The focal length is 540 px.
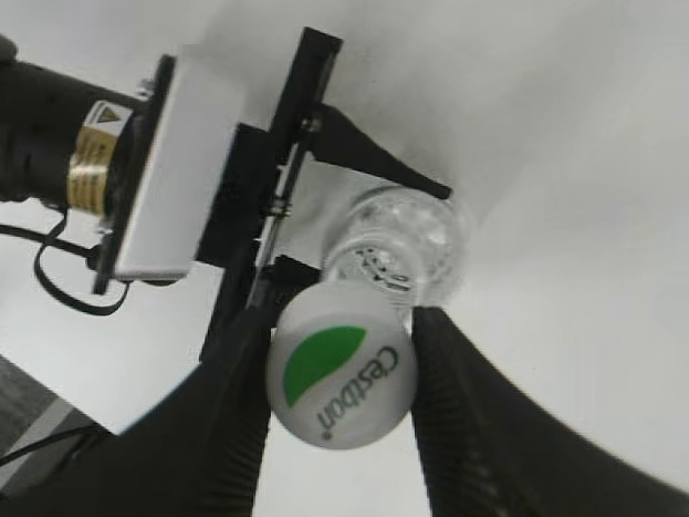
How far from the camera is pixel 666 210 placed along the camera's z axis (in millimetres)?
298

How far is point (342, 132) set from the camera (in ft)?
0.767

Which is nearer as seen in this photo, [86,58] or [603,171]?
[603,171]

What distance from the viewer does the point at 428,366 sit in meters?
0.103

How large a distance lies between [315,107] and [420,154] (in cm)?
9.7

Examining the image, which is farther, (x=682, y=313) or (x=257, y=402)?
(x=682, y=313)

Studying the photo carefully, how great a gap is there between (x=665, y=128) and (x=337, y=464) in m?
0.276

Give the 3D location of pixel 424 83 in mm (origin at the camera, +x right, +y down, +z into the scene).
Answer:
(46, -100, 308)

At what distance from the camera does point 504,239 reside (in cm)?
31.5

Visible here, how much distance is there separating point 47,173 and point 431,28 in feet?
0.691

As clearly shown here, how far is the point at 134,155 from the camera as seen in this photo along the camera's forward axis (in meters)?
0.161

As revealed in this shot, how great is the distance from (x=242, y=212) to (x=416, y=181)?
0.261 ft

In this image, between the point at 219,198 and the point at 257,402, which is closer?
the point at 257,402

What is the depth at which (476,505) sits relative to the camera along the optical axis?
0.074m

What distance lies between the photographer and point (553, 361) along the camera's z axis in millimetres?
322

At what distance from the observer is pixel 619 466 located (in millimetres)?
66

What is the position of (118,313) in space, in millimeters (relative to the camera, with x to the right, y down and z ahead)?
(-150, 37, 366)
